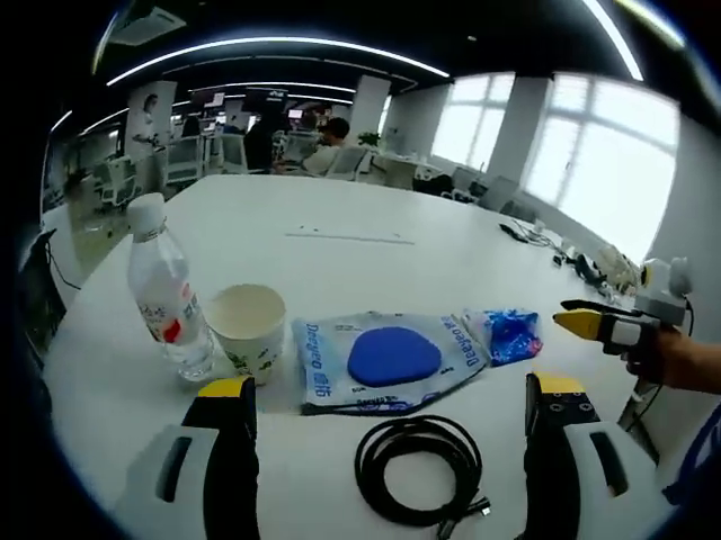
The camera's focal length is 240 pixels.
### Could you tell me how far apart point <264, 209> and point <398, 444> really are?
about 599mm

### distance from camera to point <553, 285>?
about 601mm

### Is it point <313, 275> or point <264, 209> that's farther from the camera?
point <264, 209>

